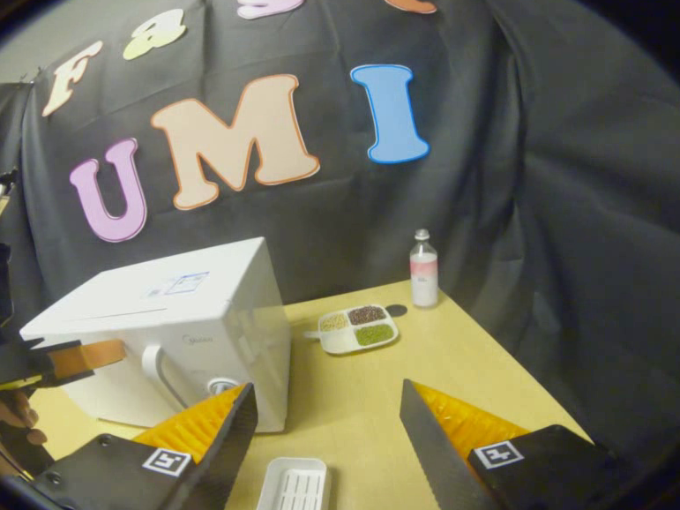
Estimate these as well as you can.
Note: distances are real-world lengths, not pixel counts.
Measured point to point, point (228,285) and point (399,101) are 60.5 cm apart.
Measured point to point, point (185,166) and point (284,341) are 50.4 cm apart.
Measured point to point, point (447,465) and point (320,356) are 47.1 cm apart.
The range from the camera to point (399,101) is 58.0 cm.
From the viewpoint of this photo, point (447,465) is 6.6 cm away.
